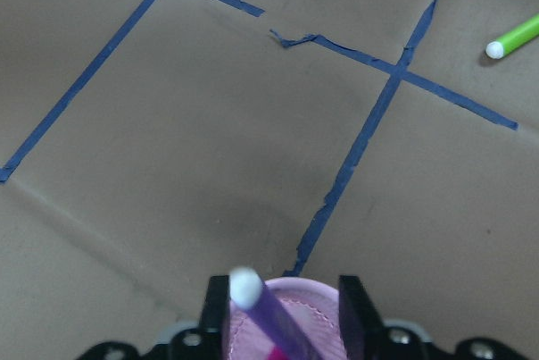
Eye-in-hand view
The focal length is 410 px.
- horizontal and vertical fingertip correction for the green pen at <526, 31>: right by 22 centimeters, up by 14 centimeters
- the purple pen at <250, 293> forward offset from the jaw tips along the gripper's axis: 2 centimeters
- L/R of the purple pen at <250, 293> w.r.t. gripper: left
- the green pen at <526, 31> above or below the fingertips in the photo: above
